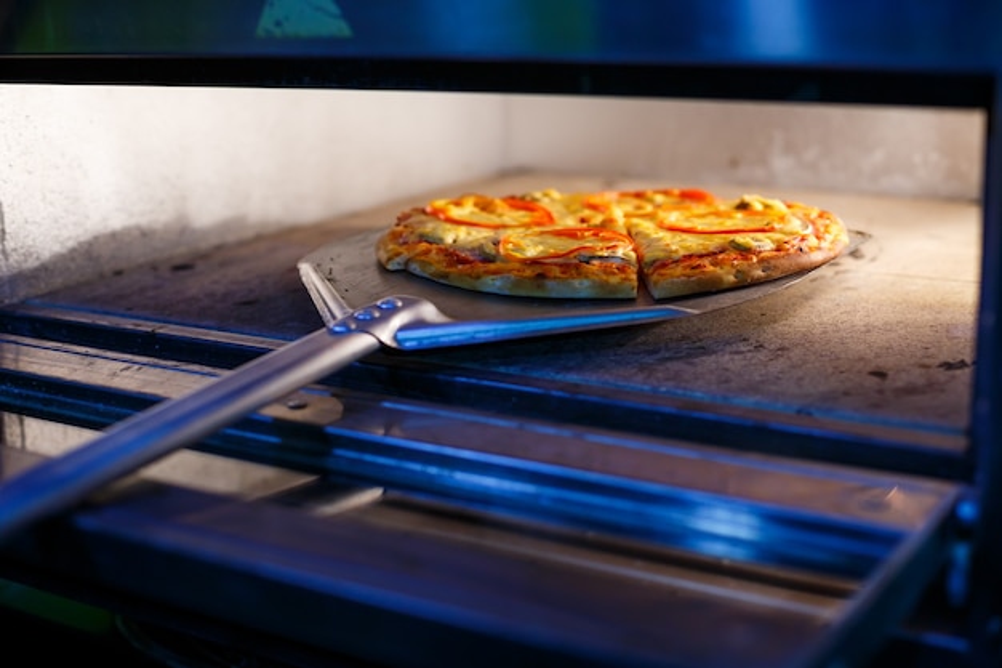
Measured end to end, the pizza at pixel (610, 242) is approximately 11.6 inches.
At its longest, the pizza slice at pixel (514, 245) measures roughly 6.2 inches.
